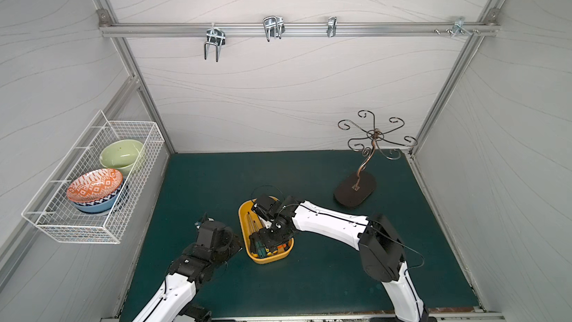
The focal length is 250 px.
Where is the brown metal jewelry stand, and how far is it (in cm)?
(357, 189), 107.2 cm
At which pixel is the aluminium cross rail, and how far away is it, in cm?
(106, 29), 78.2 cm
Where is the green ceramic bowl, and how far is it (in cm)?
(122, 155), 74.9 cm
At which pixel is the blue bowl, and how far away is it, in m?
(101, 205), 0.583 m
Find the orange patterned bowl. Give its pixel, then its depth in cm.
(92, 186), 64.5 cm
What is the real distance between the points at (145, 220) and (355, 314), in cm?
86.2
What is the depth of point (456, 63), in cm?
92.9
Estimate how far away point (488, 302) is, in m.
0.85
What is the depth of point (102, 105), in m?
0.81
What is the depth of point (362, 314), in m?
0.80
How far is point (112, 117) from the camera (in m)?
0.79
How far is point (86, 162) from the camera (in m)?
0.68
